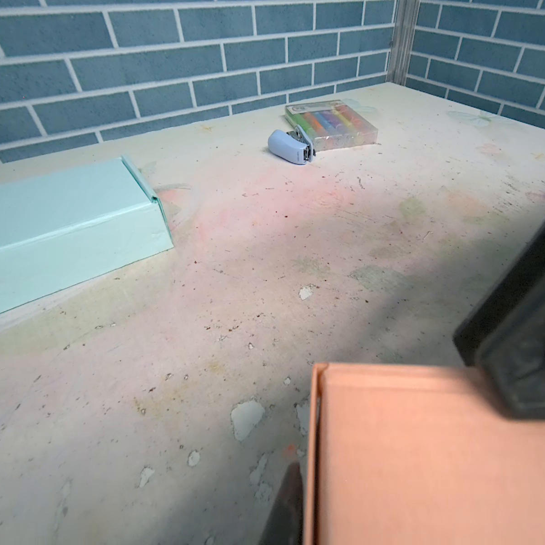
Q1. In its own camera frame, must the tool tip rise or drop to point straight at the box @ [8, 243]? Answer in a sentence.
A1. As shown by the wrist cam, the gripper reaches the box @ [8, 243] in aim by moving up.

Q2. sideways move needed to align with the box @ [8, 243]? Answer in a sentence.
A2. The sideways correction needed to align the end effector with the box @ [8, 243] is 20.9cm left.

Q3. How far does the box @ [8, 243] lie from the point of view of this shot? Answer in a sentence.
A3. In camera coordinates, the box @ [8, 243] has a depth of 21.2cm.

